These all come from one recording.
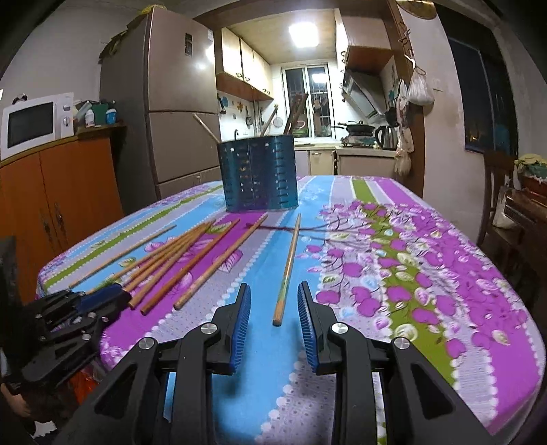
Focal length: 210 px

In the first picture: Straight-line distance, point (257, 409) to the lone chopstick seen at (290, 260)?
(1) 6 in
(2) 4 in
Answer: 1
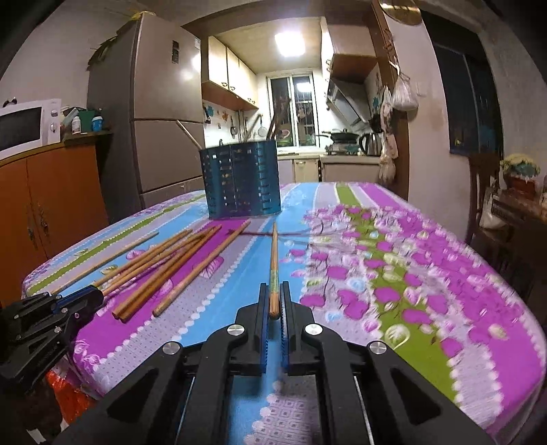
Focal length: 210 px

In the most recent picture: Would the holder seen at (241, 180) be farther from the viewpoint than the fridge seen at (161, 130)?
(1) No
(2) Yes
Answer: 1
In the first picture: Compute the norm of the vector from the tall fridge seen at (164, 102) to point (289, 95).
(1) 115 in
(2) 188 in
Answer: 1
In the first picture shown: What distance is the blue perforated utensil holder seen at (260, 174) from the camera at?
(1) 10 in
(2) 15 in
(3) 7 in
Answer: 2
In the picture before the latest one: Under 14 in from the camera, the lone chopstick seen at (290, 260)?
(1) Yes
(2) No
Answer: 1
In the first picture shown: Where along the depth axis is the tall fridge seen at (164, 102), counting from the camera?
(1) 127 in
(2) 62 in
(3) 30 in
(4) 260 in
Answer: 3
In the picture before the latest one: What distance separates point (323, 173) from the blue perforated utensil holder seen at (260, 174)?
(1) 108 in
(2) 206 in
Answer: 1
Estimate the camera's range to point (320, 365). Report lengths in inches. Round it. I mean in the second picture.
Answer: 2 in.
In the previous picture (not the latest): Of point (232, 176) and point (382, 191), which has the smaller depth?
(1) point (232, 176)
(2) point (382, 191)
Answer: 1
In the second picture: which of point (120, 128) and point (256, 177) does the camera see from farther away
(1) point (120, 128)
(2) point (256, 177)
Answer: 1
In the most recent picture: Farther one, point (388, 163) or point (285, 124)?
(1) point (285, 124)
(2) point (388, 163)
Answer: 1
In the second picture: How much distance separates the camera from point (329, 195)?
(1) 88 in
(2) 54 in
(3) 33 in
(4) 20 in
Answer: 4
